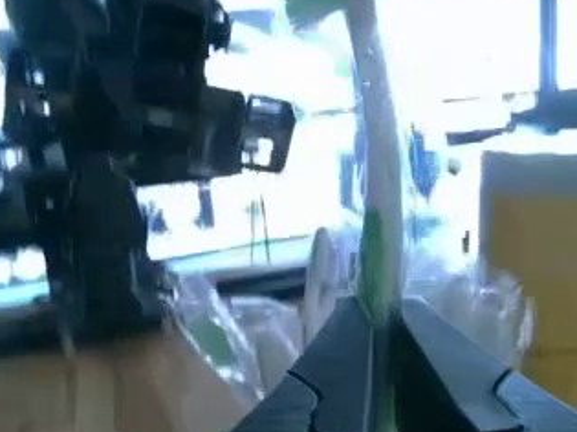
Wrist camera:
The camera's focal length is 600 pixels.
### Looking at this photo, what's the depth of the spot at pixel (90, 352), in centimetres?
63.2 centimetres

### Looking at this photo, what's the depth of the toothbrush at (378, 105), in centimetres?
10.4 centimetres

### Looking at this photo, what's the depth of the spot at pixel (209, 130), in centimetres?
38.8 centimetres

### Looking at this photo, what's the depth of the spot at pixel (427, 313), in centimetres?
9.3 centimetres

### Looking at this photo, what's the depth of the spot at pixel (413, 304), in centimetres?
9.7 centimetres

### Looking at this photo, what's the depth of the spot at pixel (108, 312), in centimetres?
68.4 centimetres

